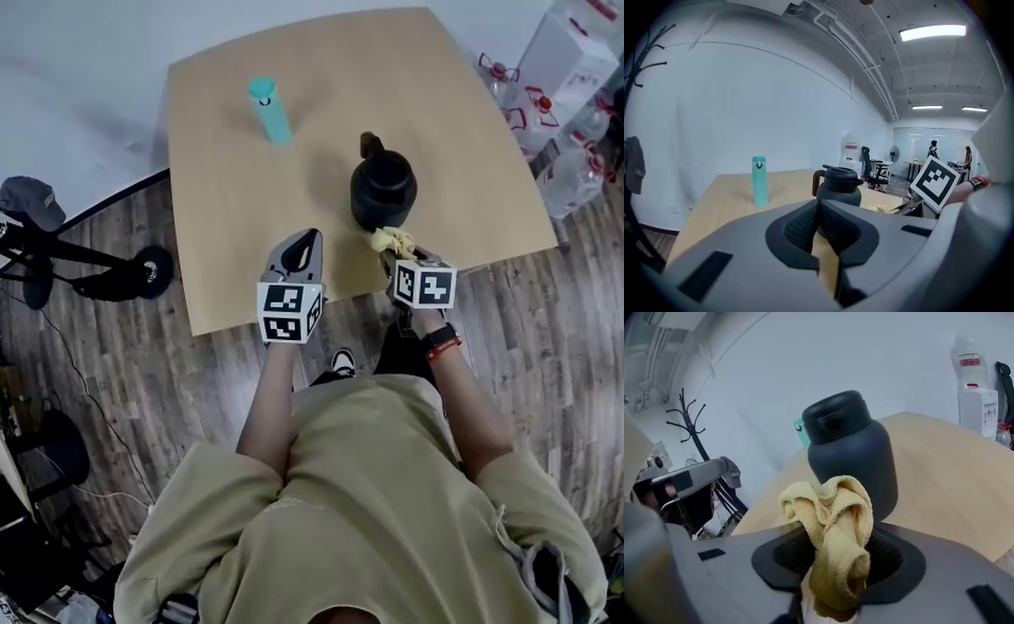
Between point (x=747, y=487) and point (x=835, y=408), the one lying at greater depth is point (x=747, y=487).
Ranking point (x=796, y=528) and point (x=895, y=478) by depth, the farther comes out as point (x=895, y=478).
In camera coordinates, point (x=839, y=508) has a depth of 8.4 cm.
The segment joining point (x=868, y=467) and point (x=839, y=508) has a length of 7.0 cm.
